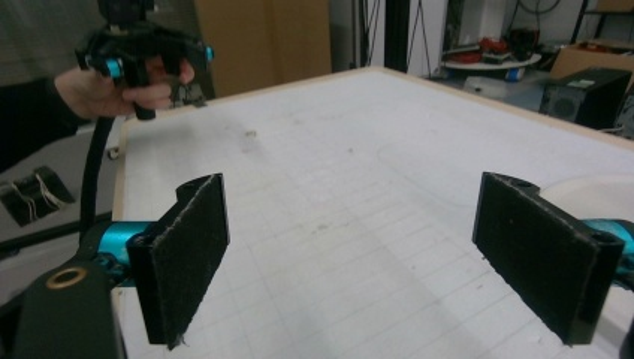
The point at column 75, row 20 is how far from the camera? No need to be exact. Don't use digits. two hundred twelve centimetres
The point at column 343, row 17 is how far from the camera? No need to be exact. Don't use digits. two hundred twenty-six centimetres
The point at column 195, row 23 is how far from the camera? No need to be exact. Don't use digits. two hundred thirty centimetres
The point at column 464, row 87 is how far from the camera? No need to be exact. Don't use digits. two hundred sixty-three centimetres
